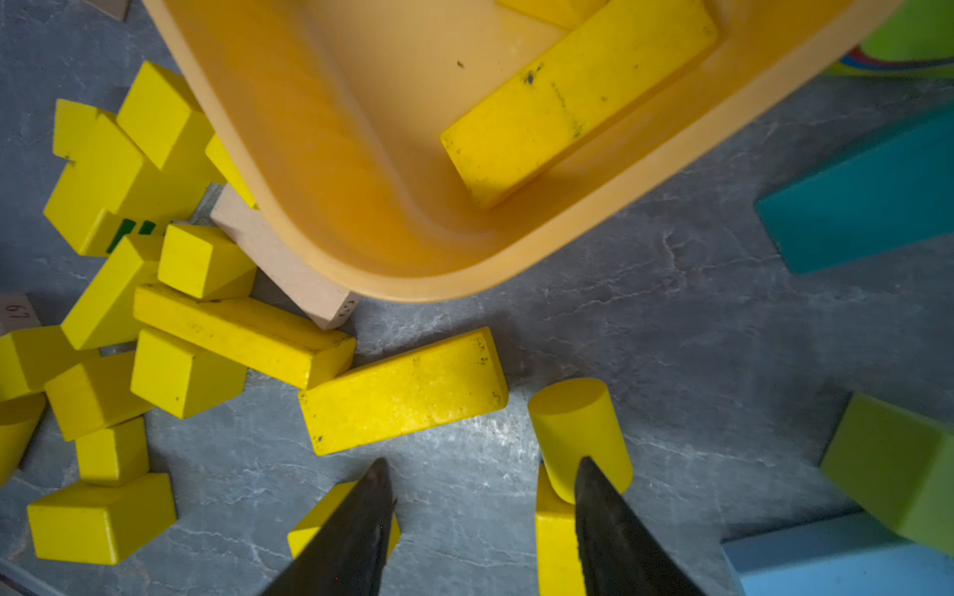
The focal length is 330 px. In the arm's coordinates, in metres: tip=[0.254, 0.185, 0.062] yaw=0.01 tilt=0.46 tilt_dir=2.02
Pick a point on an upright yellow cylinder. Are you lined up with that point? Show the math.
Upright yellow cylinder: pixel (573, 427)
Spot straight below the gripper: (505, 410)
Offset right in the picture ≈ 0.027 m
Offset up in the picture ≈ 0.008 m (measured in the arm's xy plane; from this camera angle, the point appears below the landing spot)
Picture right, in the arm's axes = (cos(yaw), sin(yaw)) = (cos(0.01), sin(0.01)) = (1.000, 0.010)
Picture up, in the arm's axes = (-sin(yaw), cos(yaw)) = (-0.010, 1.000)
Move = offset right × picture right + offset up × picture up = 0.027 × (1.000, 0.010) + 0.008 × (-0.010, 1.000) = (0.027, 0.008) m
Goal = tip + move = (0.254, 0.185) + (0.027, 0.008) = (0.281, 0.193) m
Distance to move = √(0.027² + 0.008²) = 0.028 m
Lined up (within 0.02 m)? 0.028 ≥ 0.02, so no
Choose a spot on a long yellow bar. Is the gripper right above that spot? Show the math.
Long yellow bar: pixel (402, 392)
Spot straight below the gripper: (505, 410)
Offset right in the picture ≈ -0.040 m
Offset up in the picture ≈ 0.009 m
Picture right, in the arm's axes = (cos(yaw), sin(yaw)) = (cos(0.01), sin(0.01)) = (1.000, 0.010)
Picture up, in the arm's axes = (-sin(yaw), cos(yaw)) = (-0.010, 1.000)
Move = offset right × picture right + offset up × picture up = -0.040 × (1.000, 0.010) + 0.009 × (-0.010, 1.000) = (-0.040, 0.009) m
Goal = tip + move = (0.254, 0.185) + (-0.040, 0.009) = (0.214, 0.194) m
Distance to move = √((-0.040)² + 0.009²) = 0.041 m
Lined up (within 0.02 m)? 0.041 ≥ 0.02, so no
